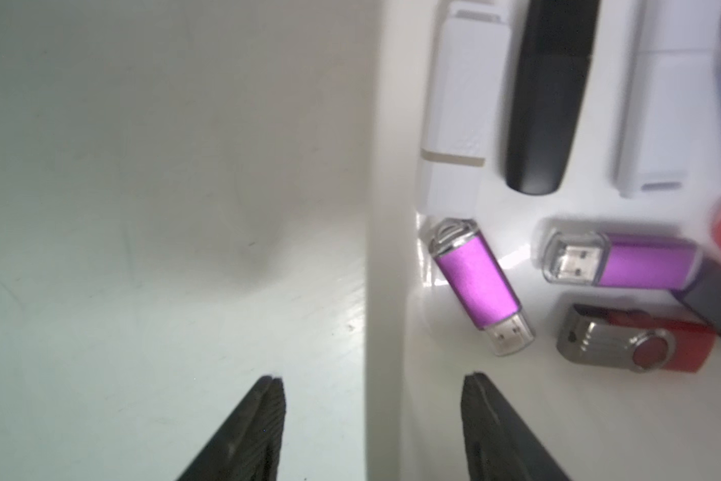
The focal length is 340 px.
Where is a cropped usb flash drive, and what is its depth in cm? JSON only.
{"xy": [562, 12], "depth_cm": 8.9}
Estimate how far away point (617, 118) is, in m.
0.104
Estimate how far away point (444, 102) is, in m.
0.098
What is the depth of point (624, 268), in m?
0.110
